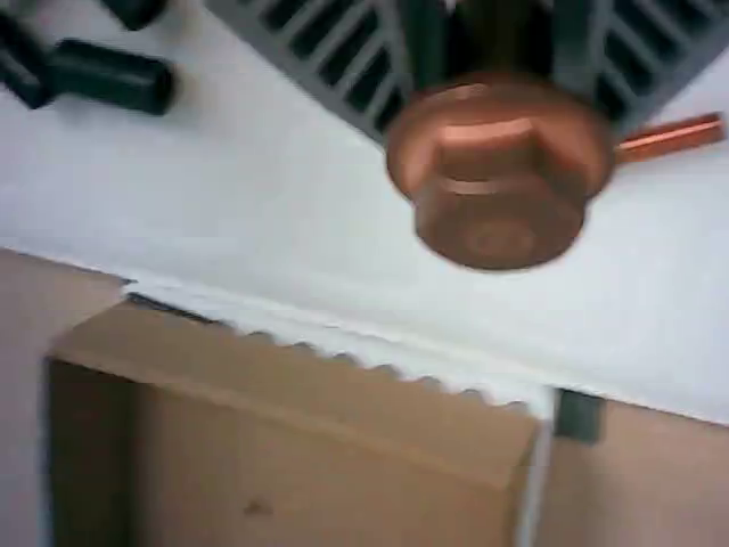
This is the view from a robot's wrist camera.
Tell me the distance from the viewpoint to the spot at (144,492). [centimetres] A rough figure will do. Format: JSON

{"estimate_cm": 27}

